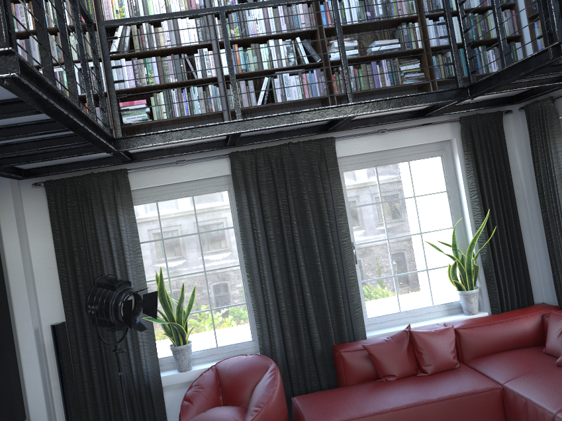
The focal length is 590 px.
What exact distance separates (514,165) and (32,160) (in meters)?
4.12

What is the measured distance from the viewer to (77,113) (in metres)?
2.92

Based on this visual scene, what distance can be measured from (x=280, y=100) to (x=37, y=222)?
7.47 feet

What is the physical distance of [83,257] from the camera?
4844 millimetres

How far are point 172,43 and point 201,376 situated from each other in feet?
8.95

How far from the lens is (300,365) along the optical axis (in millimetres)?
5073

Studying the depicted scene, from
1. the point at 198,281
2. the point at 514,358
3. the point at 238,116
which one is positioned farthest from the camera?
the point at 198,281

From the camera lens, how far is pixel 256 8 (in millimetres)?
4212

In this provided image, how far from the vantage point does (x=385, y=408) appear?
4177mm

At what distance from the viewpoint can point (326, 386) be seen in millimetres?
5053

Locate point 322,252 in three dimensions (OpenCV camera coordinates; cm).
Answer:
(35, 36, 510)

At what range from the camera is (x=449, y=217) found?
5.50 m

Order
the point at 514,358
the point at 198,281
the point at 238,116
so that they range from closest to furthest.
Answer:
the point at 238,116 < the point at 514,358 < the point at 198,281

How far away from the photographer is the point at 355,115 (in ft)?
14.1

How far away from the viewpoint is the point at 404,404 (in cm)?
419

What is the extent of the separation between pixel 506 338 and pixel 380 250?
1266 millimetres

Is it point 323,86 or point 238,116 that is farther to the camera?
point 323,86

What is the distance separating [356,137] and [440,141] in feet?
2.69

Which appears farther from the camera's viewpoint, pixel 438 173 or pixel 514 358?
pixel 438 173

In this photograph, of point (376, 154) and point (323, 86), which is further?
point (376, 154)

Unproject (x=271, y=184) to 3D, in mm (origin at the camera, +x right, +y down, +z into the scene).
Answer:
(-86, -229, 5053)

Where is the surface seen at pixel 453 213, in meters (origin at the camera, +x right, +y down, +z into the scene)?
(1.59, 0.03, 5.48)

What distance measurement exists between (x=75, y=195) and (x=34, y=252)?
1.96ft
